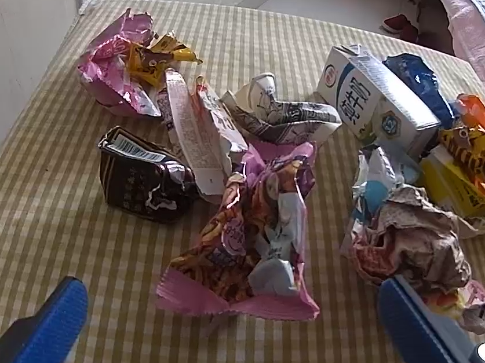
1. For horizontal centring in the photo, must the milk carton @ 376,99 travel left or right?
left
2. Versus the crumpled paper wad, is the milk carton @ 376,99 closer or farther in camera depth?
farther
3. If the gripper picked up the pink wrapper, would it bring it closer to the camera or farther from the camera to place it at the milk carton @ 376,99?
farther
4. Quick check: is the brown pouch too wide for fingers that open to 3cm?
yes
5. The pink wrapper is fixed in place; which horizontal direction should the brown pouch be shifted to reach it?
right
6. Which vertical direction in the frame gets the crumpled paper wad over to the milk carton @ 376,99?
up
